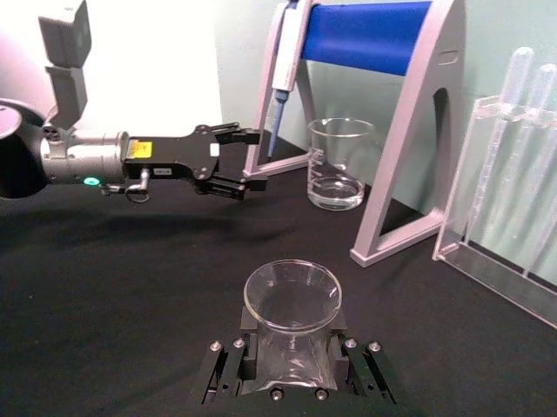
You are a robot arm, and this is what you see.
The spot at pixel (38,121) appears at a camera distance of 36 centimetres.
The picture puts the spot at pixel (251,89) at a depth of 87 centimetres.
Out of the spot at pixel (357,226) and the spot at pixel (489,275), closest to the camera is the spot at pixel (489,275).
